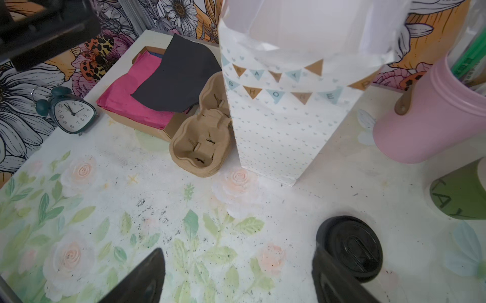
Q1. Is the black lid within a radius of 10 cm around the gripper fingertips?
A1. nope

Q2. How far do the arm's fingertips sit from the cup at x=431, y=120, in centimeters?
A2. 33.2 cm

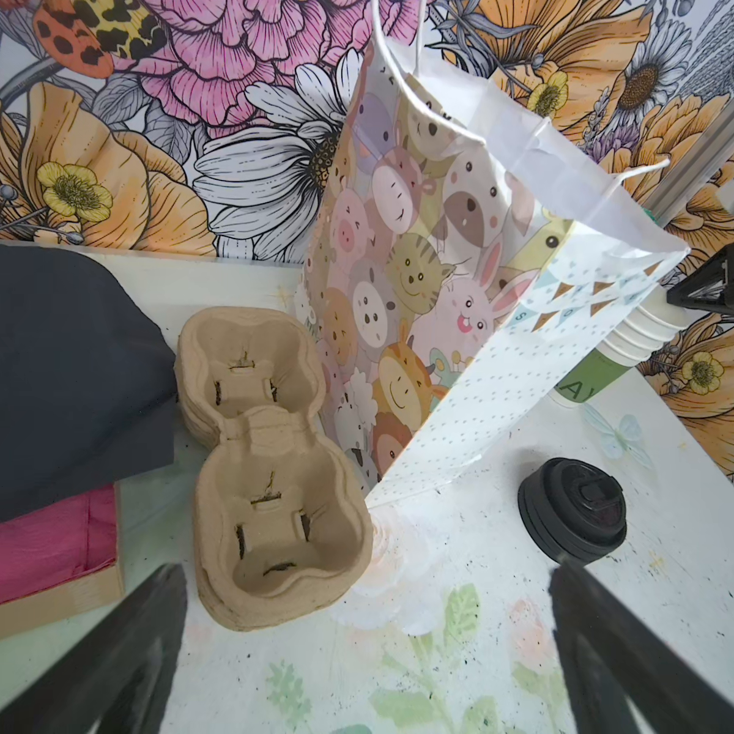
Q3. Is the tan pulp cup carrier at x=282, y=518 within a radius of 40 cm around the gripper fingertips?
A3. yep

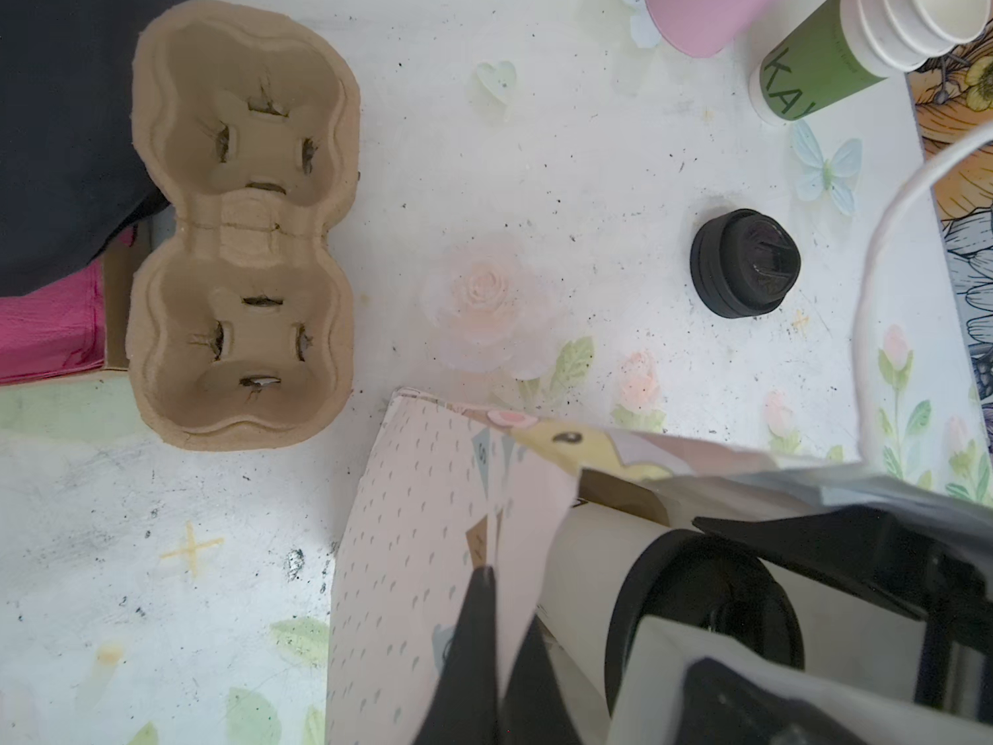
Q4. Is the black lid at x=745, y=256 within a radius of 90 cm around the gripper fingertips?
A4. yep

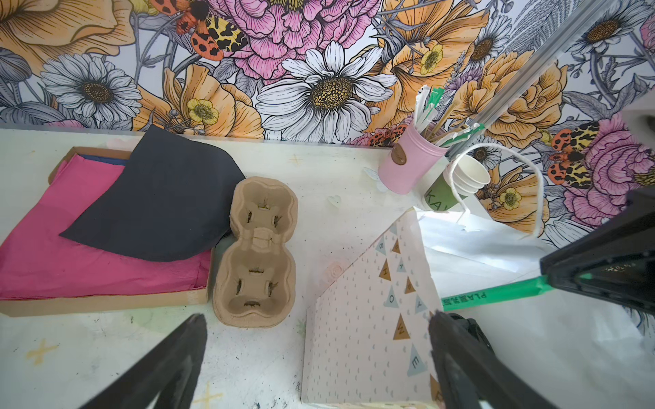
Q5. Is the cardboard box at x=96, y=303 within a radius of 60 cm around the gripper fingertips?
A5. yep

